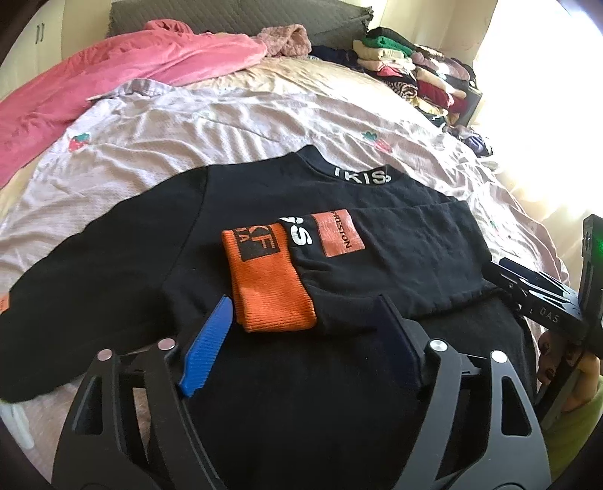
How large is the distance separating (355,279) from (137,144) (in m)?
0.335

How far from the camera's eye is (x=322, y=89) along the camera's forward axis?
64.8cm

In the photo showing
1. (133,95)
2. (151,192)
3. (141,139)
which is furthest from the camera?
(133,95)

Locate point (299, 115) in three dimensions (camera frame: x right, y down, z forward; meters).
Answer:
(-0.003, -0.222, 0.373)

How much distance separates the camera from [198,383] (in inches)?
2.55

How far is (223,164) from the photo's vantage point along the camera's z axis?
253 millimetres

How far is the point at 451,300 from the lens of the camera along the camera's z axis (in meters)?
0.195

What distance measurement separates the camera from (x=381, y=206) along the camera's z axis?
0.877 feet

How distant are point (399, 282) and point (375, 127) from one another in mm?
361

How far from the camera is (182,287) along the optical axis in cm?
14.0

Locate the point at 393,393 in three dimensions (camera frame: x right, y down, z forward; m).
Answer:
(0.065, 0.107, 0.127)

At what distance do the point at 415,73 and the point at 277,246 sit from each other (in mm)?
1808

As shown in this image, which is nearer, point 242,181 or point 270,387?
point 270,387

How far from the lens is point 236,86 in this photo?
549mm

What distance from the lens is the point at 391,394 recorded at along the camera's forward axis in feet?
0.416

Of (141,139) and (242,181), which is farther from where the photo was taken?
(141,139)

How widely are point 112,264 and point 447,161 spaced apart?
61.1 cm
